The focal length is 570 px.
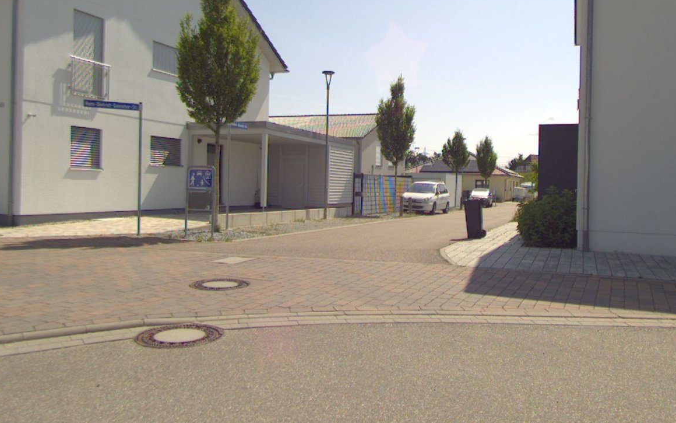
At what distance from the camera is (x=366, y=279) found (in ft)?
25.2

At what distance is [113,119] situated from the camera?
17.0m

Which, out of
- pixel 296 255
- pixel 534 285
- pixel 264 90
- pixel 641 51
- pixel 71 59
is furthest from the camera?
pixel 264 90

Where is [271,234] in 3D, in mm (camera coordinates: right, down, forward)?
(-1589, 519, 13887)

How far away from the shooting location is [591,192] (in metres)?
11.2

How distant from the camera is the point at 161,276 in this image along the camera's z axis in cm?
777

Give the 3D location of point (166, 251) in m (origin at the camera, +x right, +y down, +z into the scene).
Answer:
(-2.96, 0.65, 10.15)

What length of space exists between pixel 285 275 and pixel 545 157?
31.3 ft

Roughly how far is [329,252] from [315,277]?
7.78 ft

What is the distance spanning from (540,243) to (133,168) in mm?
12271

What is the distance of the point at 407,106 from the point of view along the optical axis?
27809mm

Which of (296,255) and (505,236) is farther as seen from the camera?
(505,236)

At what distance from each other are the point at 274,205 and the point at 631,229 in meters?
15.1

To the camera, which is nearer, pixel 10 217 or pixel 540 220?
pixel 540 220

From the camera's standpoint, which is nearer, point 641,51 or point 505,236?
point 641,51

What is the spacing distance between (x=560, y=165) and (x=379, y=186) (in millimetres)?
15403

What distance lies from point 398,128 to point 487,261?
18.4m

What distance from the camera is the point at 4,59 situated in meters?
14.4

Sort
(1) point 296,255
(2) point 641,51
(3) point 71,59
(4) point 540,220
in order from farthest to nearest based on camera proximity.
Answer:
(3) point 71,59 → (4) point 540,220 → (2) point 641,51 → (1) point 296,255

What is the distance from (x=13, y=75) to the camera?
1423 centimetres

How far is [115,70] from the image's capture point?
17.0 metres

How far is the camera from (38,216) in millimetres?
14966

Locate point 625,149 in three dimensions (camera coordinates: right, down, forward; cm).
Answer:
(558, -115, 1085)
